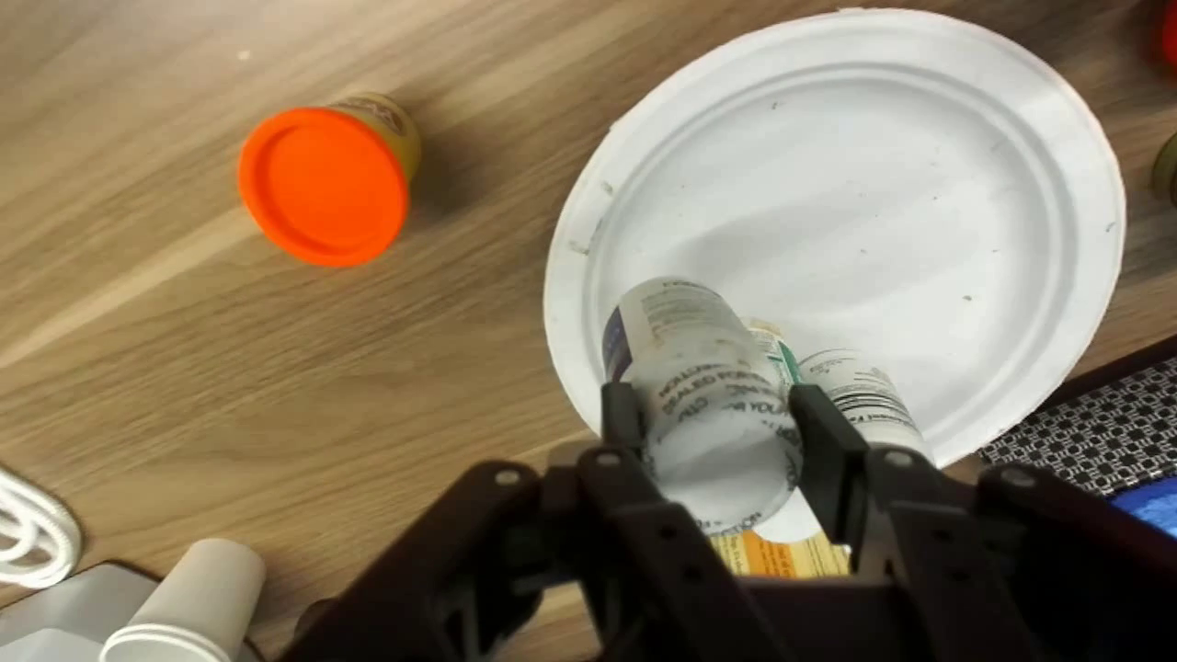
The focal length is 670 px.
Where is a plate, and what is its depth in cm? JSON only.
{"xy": [856, 212], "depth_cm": 26.5}
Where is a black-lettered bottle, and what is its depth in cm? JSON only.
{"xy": [863, 401], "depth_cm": 26.8}
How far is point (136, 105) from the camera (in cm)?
25.3
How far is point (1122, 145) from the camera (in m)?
0.250
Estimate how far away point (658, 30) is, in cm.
23.4
